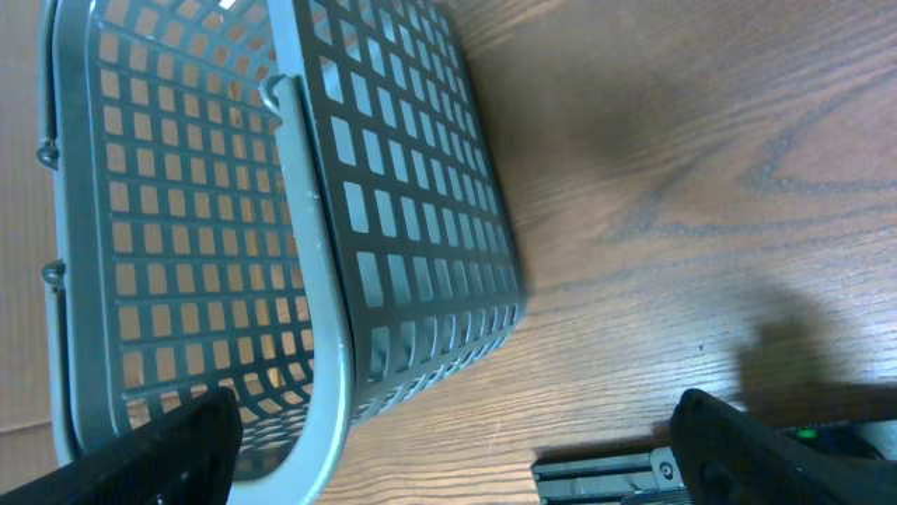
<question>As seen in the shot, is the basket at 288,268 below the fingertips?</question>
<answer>No</answer>
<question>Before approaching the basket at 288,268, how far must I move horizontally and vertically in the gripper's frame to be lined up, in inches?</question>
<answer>Left: 6.0 in, down: 5.1 in</answer>
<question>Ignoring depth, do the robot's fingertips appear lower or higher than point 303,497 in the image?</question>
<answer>Higher</answer>
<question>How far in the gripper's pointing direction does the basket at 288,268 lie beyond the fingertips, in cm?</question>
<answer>30.5 cm</answer>
